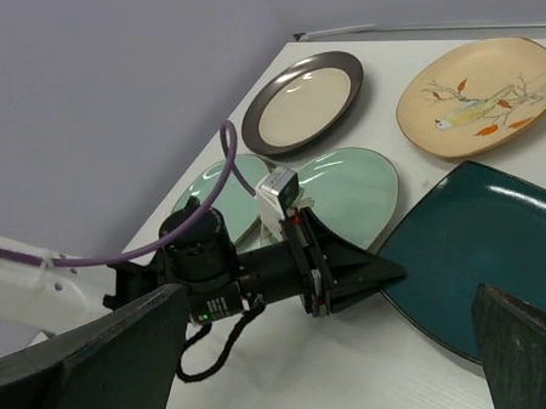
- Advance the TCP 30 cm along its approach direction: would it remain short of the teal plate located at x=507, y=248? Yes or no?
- no
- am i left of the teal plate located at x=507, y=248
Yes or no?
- yes
